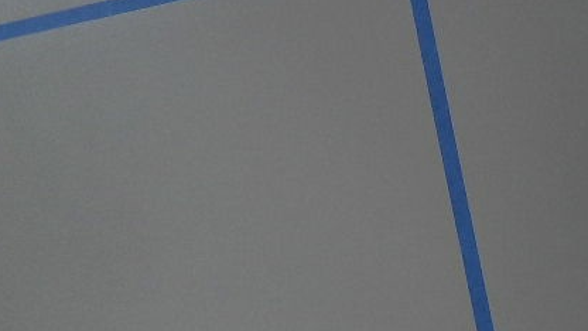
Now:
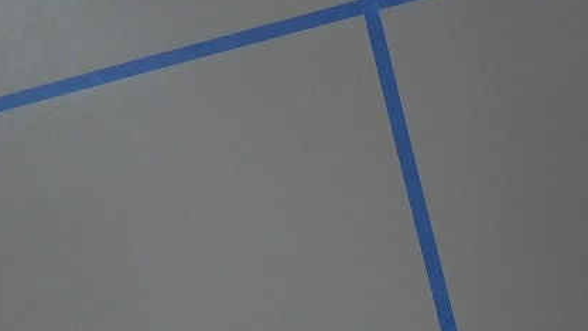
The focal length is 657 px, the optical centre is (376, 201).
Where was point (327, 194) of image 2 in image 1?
[352, 143]
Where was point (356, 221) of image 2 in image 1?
[383, 173]
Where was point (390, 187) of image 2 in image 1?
[421, 138]
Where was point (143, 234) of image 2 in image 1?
[154, 178]
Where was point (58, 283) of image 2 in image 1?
[61, 227]
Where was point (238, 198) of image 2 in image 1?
[257, 144]
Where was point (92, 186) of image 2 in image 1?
[100, 124]
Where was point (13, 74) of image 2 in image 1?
[18, 0]
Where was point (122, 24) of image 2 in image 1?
out of view
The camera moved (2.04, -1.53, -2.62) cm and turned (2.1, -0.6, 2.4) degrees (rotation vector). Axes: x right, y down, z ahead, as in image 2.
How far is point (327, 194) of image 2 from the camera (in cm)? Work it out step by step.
Same point in image 1: (352, 143)
Lens distortion: small
Corrected for the turn = (352, 143) rotated by (-2.1, 0.6, -2.4) degrees = (357, 168)
Shift in x = 357 - 327 = 30 px
Pixels from centre = 357 - 376 = -19 px
Depth = (focal length * move right - pixels from centre * move ahead) / shift = (657 * 2.04 - (-19) * (-2.62)) / 30 = (1340.28 - 49.78) / 30 = 1290.5 / 30 = 43.0 cm
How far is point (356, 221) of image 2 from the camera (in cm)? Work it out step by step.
Same point in image 1: (383, 173)
Lens distortion: small
Corrected for the turn = (383, 173) rotated by (-2.1, 0.6, -2.4) degrees = (389, 197)
Shift in x = 389 - 356 = 33 px
Pixels from centre = 389 - 376 = 13 px
Depth = (focal length * move right - pixels from centre * move ahead) / shift = (657 * 2.04 - 13 * (-2.62)) / 33 = (1340.28 - (-34.06)) / 33 = 1374.34 / 33 = 41.6 cm
